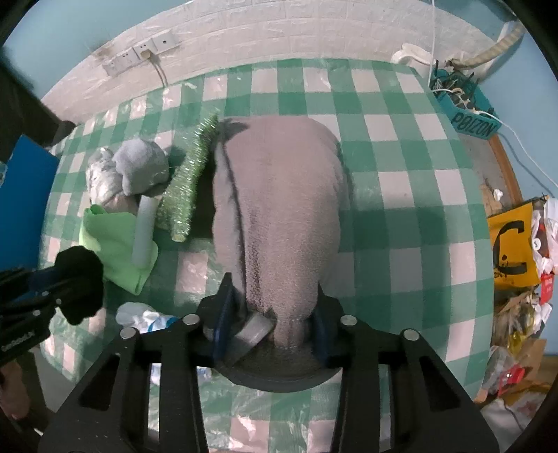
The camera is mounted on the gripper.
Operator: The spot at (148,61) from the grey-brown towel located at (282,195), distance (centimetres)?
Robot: 88.6
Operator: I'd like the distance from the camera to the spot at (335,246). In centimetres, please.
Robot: 11.0
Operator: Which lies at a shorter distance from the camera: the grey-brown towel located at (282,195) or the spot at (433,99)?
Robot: grey-brown towel located at (282,195)
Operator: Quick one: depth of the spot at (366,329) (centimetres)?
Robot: 7.0
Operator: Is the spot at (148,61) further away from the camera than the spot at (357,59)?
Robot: Yes.
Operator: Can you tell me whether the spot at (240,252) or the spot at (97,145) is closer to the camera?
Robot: spot at (240,252)
